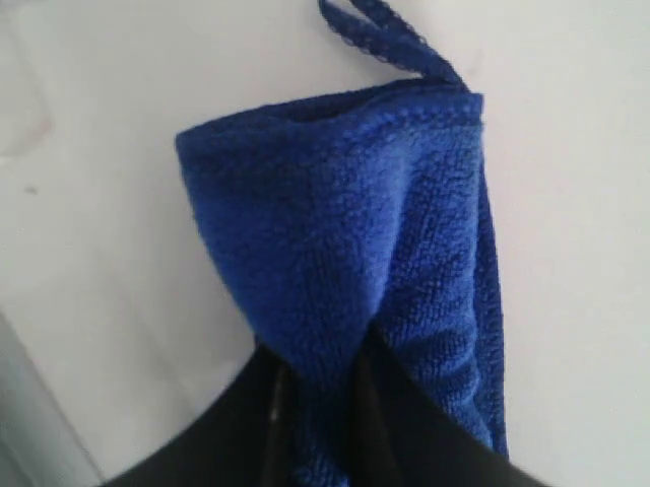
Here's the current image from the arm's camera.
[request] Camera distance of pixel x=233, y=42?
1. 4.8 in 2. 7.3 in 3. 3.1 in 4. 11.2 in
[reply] 1
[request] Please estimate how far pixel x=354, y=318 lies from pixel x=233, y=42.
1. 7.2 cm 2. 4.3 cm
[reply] 1
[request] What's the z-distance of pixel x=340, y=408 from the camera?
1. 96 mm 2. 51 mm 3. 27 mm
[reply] 1
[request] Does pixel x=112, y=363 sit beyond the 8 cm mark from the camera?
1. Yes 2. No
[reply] 1
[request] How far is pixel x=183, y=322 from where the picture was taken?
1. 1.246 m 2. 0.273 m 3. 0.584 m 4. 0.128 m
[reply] 4
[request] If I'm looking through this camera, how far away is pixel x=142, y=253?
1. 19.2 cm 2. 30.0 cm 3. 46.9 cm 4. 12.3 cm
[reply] 4
